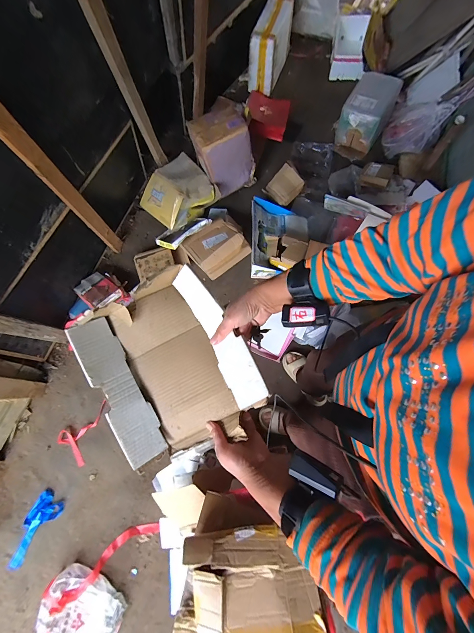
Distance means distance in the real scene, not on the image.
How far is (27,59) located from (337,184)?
1.433m

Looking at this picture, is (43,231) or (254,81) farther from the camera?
(254,81)

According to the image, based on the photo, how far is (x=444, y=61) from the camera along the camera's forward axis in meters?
1.474

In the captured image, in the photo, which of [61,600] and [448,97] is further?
[448,97]

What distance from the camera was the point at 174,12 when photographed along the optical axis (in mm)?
1166

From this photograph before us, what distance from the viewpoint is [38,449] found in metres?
1.191

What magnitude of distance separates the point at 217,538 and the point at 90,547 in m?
0.760

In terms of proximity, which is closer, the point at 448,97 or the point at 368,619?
the point at 368,619

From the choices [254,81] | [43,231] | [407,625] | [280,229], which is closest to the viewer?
[407,625]

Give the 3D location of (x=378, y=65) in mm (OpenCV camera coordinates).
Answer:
(872, -1541, 1623)

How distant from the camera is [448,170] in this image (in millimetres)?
1492

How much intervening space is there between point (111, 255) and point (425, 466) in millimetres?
1591

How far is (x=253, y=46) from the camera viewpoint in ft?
5.212

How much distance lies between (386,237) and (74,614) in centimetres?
157.9

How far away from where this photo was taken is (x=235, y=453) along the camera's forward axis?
43.0 centimetres

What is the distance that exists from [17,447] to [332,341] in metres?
1.516

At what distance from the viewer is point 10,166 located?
843 millimetres

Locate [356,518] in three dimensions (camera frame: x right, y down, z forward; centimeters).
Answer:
(15.1, 25.7, 33.5)

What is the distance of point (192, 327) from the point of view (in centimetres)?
51.1

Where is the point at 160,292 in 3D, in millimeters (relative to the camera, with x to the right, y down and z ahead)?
(-147, -46, 505)

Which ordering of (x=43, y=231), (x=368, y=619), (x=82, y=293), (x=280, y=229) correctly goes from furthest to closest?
(x=280, y=229) > (x=82, y=293) > (x=43, y=231) > (x=368, y=619)

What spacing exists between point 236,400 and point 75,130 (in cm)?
121.3

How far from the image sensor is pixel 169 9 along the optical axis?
45.17 inches
